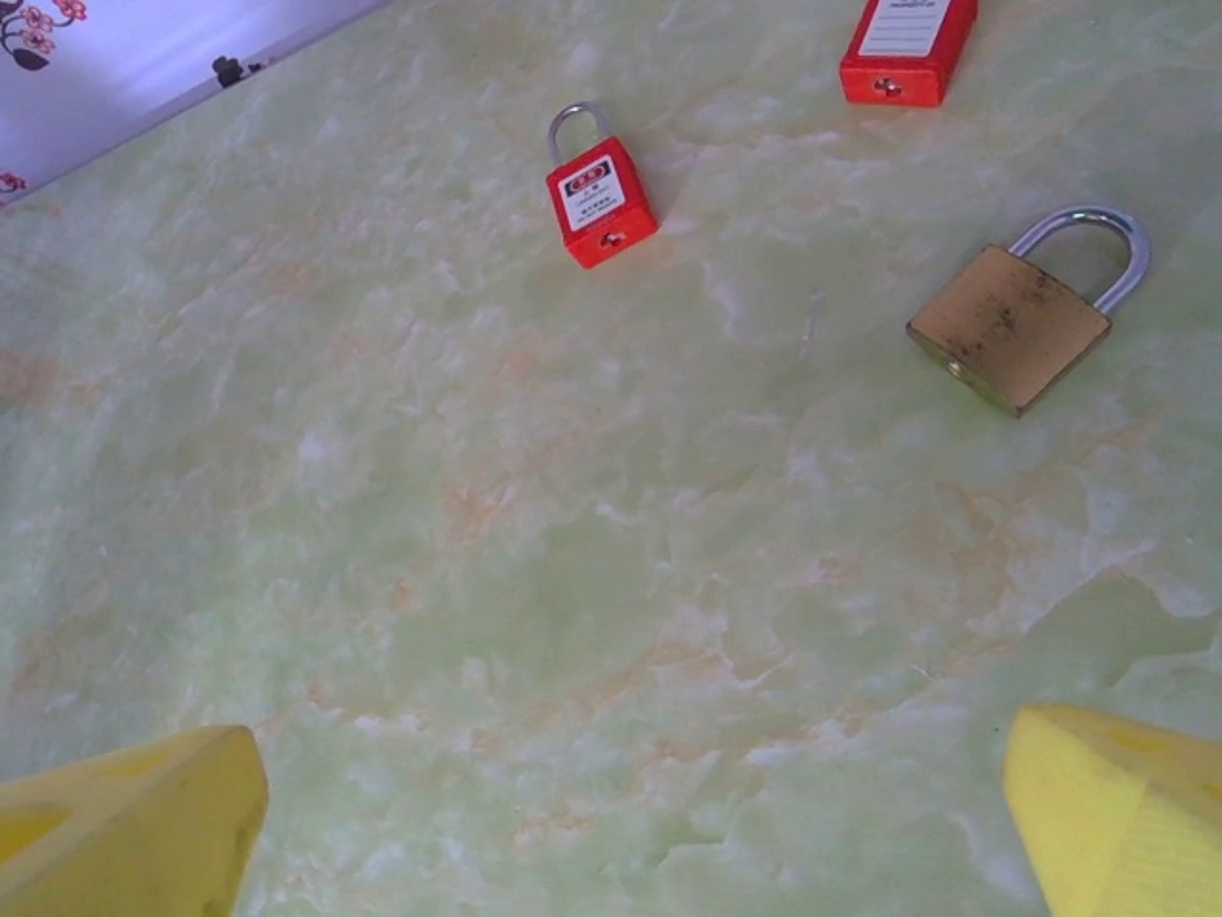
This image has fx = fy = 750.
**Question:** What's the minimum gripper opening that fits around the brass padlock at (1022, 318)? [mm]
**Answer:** Around 46 mm across.

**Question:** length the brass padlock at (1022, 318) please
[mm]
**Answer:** Maybe 75 mm.

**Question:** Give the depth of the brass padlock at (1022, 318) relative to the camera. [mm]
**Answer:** Roughly 237 mm.

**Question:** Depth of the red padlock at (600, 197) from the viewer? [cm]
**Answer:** 32.7 cm from the camera.

